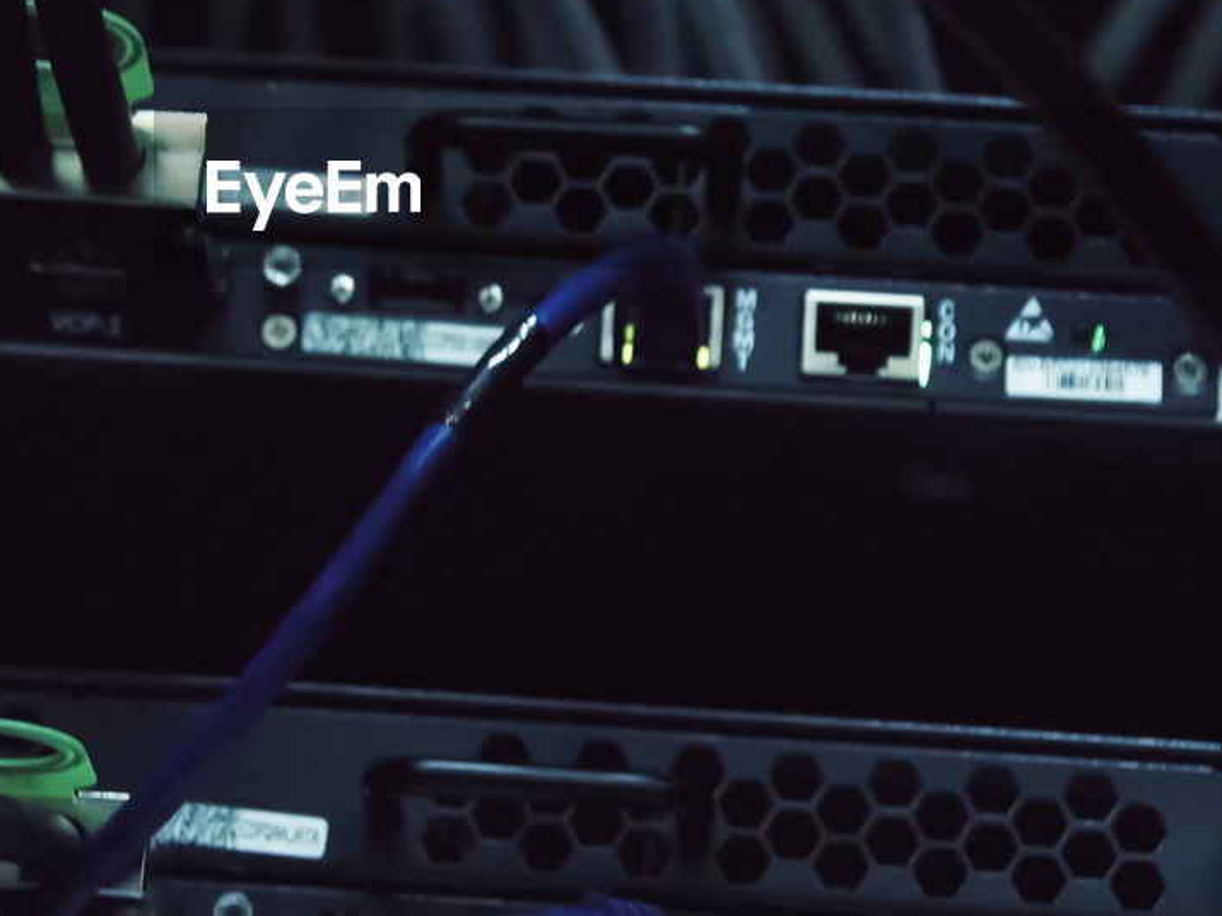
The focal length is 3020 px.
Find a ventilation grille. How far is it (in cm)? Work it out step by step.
Location: (833, 833)
Opposite edges: (426, 821), (1154, 846)
Apparent size = sqrt((1154 - 426)**2 + (846 - 821)**2) = 728 px
Physical size ~ 10.2 cm
Depth = focal length * physical size / apparent size = 3020 * 10.2 / 728 = 42.3 cm
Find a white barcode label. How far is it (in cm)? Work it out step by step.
Location: (397, 339)
Opposite edges: (301, 334), (496, 340)
Apparent size = sqrt((496 - 301)**2 + (340 - 334)**2) = 195 px
Physical size ~ 2.8 cm
Depth = focal length * physical size / apparent size = 3020 * 2.8 / 195 = 43.4 cm
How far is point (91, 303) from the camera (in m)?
0.423
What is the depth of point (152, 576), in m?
0.500
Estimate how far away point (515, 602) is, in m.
0.499
